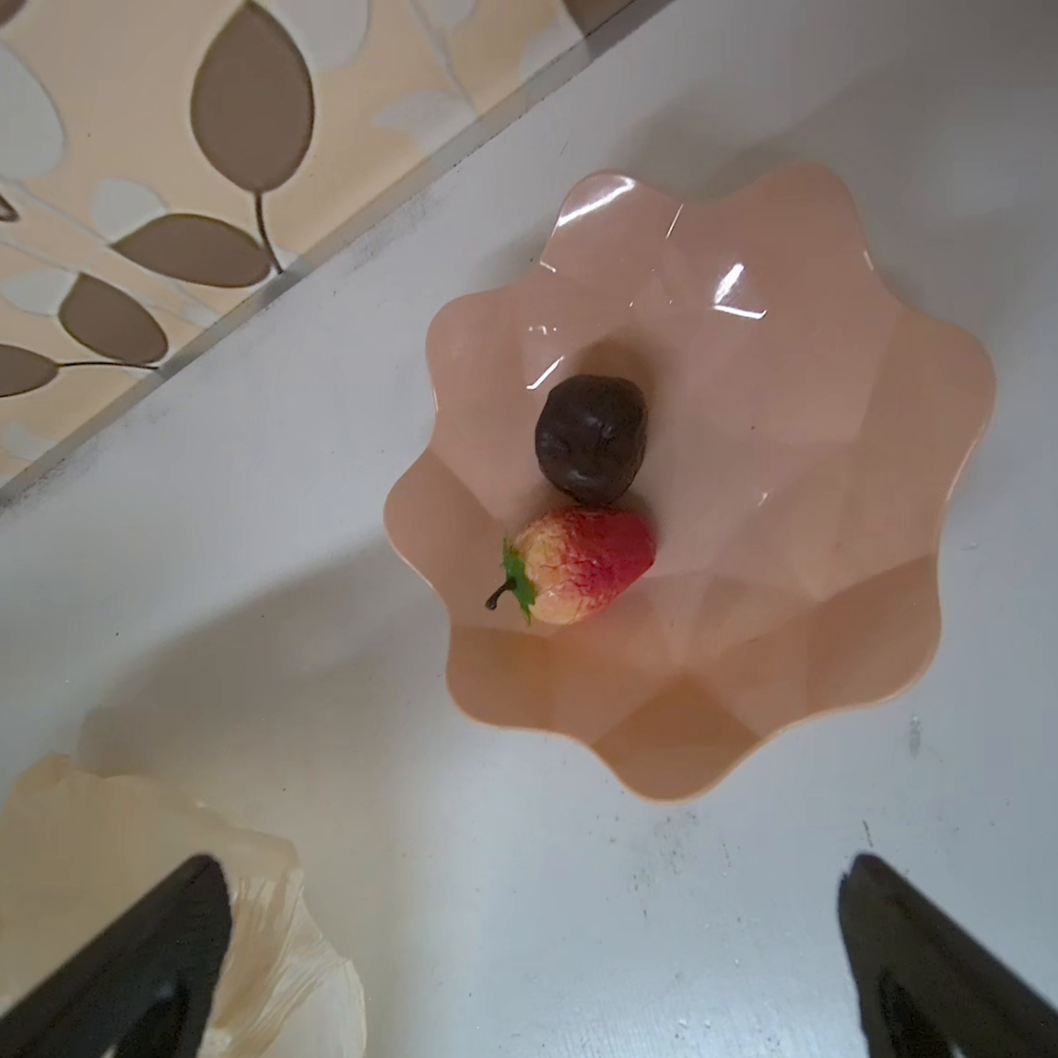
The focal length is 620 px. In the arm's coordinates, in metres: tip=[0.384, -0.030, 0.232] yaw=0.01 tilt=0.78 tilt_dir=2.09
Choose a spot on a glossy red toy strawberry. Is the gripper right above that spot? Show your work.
Glossy red toy strawberry: pixel (583, 565)
Going straight down, the gripper lands at: (708, 754)
Offset right in the image ~ -0.051 m
Offset up in the image ~ 0.074 m
Image right, in the arm's axes = (cos(yaw), sin(yaw)) = (cos(0.01), sin(0.01)) = (1.000, 0.010)
Image up, in the arm's axes = (-sin(yaw), cos(yaw)) = (-0.010, 1.000)
Move = offset right * image right + offset up * image up = -0.051 * (1.000, 0.010) + 0.074 * (-0.010, 1.000) = (-0.052, 0.073) m
New position = tip + move = (0.384, -0.030) + (-0.052, 0.073) = (0.332, 0.043) m
Distance to move = sqrt((-0.052)**2 + 0.073**2) = 0.090 m
Lined up (within 0.02 m)? 0.090 >= 0.02, so no
